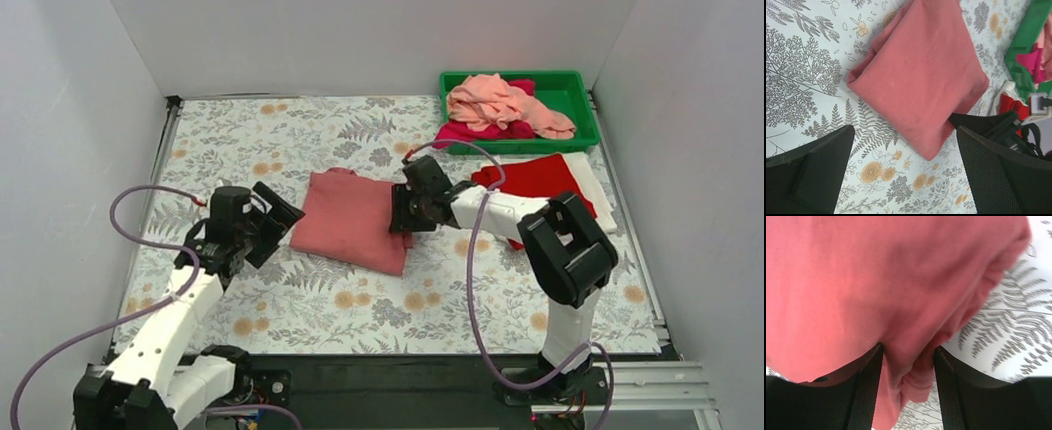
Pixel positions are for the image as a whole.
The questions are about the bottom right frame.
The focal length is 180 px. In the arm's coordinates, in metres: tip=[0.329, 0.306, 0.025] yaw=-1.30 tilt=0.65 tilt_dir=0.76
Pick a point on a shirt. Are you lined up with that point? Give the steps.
Shirt: pixel (909, 363)
Where the gripper would land if it went straight down: (907, 347)
Gap right in the picture ≈ 0.008 m
Gap up in the picture ≈ -0.005 m
Picture right, in the arm's axes = (cos(yaw), sin(yaw)) = (cos(-1.30), sin(-1.30)) = (0.267, -0.964)
Picture up, in the arm's axes = (-sin(yaw), cos(yaw)) = (0.964, 0.267)
Move = gap right * picture right + gap up * picture up = 0.008 * (0.267, -0.964) + (-0.005) * (0.964, 0.267) = (-0.003, -0.009) m
Goal = tip + move = (0.329, 0.306) + (-0.003, -0.009) = (0.326, 0.297) m
Distance to move = sqrt((-0.003)^2 + (-0.009)^2) = 0.009 m
Lined up (within 0.02 m)? 0.009 < 0.02, so yes
